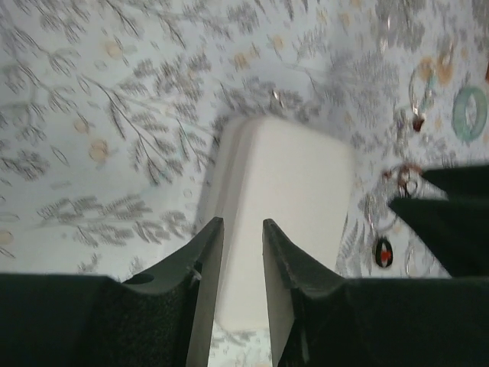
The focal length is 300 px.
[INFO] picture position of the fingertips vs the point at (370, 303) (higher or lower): higher
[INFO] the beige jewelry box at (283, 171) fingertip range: 0.076 meters
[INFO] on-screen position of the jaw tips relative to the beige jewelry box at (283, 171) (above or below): below
